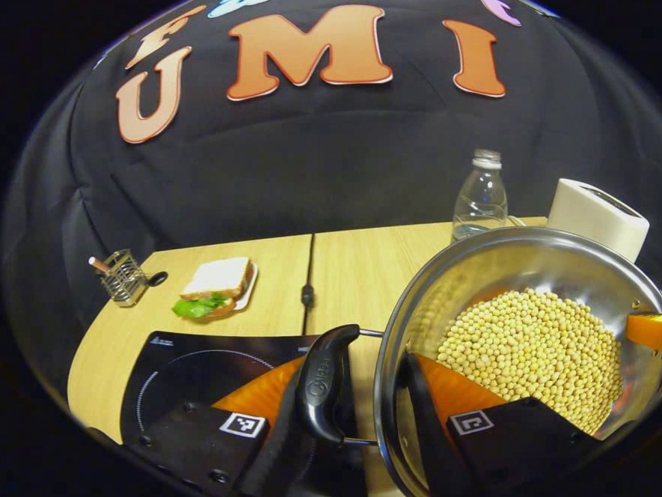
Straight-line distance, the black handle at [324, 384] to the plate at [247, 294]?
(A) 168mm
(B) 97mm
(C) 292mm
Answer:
(C) 292mm
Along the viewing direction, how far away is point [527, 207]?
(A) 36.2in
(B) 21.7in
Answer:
(B) 21.7in
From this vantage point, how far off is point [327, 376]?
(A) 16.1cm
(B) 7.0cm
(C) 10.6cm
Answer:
(C) 10.6cm
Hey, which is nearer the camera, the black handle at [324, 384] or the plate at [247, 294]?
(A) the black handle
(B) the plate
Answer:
(A) the black handle
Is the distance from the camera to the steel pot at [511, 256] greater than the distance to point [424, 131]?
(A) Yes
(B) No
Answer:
(B) No
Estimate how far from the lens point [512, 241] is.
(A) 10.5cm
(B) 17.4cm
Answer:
(B) 17.4cm
